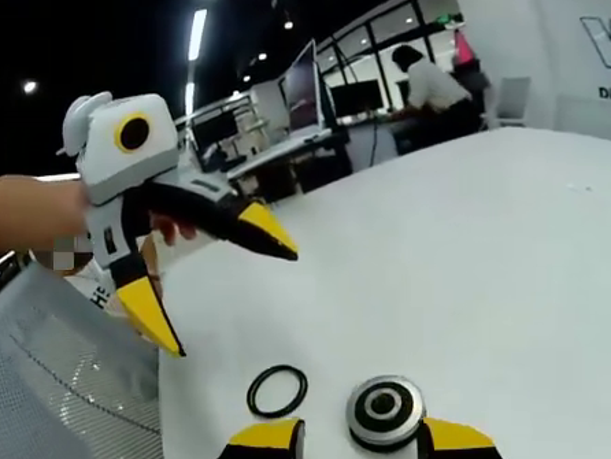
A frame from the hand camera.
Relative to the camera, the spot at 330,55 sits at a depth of 414 centimeters.
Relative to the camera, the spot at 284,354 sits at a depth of 21 centimeters.
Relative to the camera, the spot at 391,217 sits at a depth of 38 centimeters.
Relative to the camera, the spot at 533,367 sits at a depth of 12 centimeters.
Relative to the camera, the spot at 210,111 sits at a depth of 486 centimeters.
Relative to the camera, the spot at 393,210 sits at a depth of 40 centimeters.
